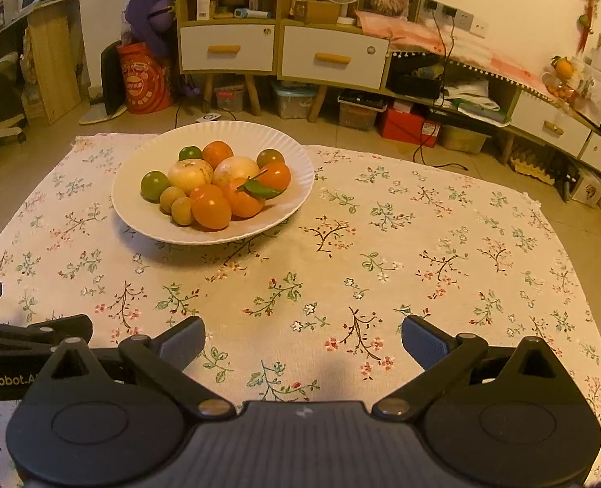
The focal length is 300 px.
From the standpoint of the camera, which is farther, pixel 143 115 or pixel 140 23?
pixel 143 115

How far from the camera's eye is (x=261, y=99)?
1.148 m

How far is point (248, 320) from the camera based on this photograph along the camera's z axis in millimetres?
233

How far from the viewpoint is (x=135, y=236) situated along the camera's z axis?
278 millimetres

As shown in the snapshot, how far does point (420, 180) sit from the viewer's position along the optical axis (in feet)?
1.236

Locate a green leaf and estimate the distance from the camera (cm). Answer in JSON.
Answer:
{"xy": [261, 191], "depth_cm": 25.8}

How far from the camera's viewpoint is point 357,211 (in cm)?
32.3

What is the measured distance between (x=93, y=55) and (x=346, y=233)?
1792mm

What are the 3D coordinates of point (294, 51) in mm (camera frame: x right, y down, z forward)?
(-22, -669, 907)

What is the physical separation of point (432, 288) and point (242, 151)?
0.261m

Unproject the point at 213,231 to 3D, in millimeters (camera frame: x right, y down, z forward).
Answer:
(-75, -11, 254)

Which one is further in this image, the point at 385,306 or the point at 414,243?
the point at 414,243

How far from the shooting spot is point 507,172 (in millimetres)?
1082

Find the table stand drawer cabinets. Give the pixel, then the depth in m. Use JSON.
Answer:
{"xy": [281, 52], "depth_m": 0.914}

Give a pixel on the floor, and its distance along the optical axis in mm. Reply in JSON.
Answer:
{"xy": [395, 148], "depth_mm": 1066}

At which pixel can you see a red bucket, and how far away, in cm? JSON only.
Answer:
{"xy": [144, 79], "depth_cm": 103.8}

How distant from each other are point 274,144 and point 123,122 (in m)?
1.154

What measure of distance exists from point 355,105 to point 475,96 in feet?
1.574

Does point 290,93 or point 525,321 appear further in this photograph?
point 290,93

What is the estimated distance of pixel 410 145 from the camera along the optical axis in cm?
109.6

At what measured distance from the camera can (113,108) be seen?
1112 mm
